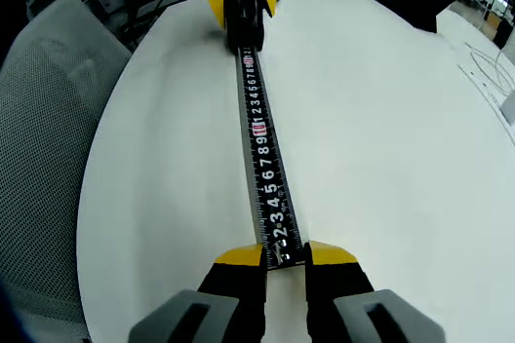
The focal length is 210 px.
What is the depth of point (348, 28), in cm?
28.3
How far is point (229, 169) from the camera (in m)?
0.157
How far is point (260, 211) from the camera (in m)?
0.129
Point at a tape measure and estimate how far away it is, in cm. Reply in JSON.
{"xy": [270, 200], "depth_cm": 13.3}
